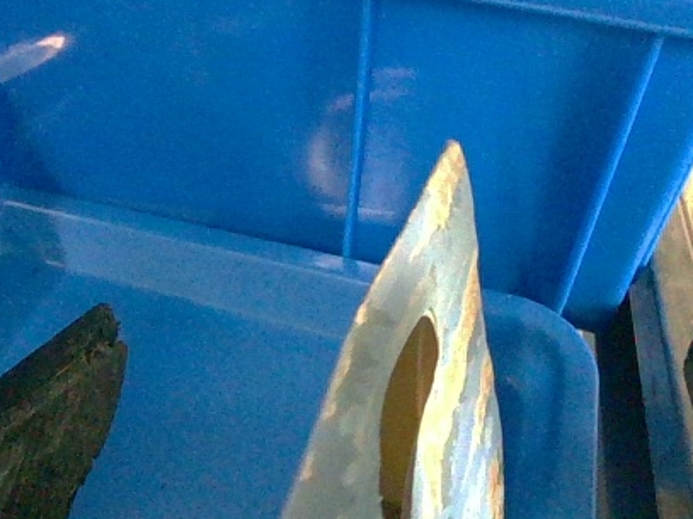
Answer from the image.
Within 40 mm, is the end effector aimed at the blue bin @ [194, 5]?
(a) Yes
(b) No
(b)
